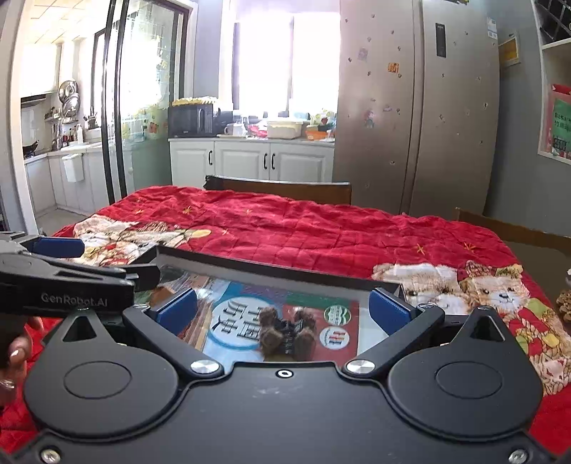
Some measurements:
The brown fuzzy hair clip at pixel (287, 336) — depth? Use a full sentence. Along the camera's viewing axis, the brown fuzzy hair clip at pixel (287, 336) is 21.7 cm out.
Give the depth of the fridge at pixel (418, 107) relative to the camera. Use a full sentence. In this image, the depth of the fridge at pixel (418, 107) is roughly 112.4 cm.
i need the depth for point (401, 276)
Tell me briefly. The range from the camera to point (401, 276) is 35.1 cm.
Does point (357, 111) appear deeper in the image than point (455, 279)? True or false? true
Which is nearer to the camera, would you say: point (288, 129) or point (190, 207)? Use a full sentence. Of the two, point (288, 129) and point (190, 207), the one nearest the camera is point (190, 207).
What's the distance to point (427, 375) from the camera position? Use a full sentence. From where the picture was taken, point (427, 375) is about 4.8 cm away.
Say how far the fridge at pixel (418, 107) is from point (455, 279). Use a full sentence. Going straight from the fridge at pixel (418, 107) to point (455, 279) covers 112.0 cm.
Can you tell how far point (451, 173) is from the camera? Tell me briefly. Point (451, 173) has a depth from the camera of 118.7 cm.
